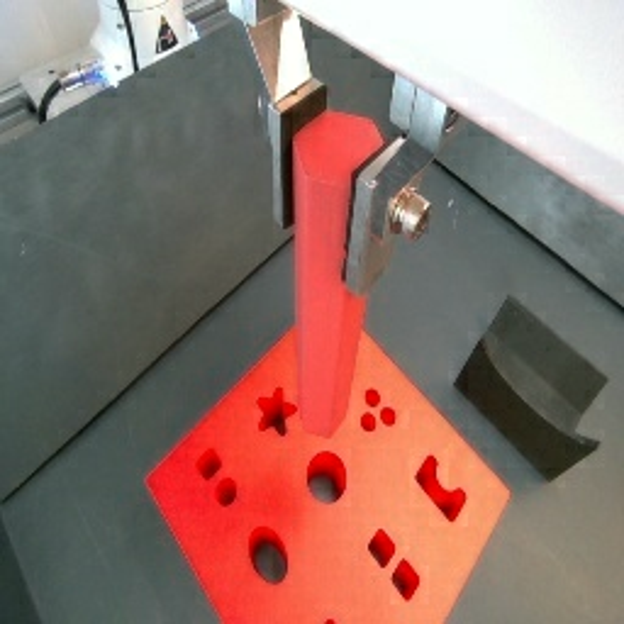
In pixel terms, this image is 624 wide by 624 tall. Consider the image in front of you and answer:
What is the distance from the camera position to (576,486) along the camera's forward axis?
1.279ft

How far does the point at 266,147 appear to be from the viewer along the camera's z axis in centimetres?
48.4

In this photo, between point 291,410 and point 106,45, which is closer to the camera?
point 291,410

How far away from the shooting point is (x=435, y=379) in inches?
17.23

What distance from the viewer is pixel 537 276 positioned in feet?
1.679

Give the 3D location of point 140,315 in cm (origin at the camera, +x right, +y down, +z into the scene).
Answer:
(-17.9, 0.1, 41.4)

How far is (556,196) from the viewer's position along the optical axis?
531 millimetres

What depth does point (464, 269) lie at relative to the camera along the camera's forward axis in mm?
511

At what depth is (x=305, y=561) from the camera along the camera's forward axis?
305mm

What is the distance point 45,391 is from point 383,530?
0.331m

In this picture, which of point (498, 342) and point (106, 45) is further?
point (106, 45)

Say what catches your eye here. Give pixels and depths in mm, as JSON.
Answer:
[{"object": "wide red block", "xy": [330, 549], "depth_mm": 310}]

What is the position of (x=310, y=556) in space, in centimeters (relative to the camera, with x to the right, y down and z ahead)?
(0.5, 14.7, 30.7)

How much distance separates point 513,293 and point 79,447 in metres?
0.530

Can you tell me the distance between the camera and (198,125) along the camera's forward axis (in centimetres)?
43.4

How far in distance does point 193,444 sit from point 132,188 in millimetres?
213

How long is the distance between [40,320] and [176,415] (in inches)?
5.75

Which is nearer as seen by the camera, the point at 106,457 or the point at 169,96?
the point at 106,457
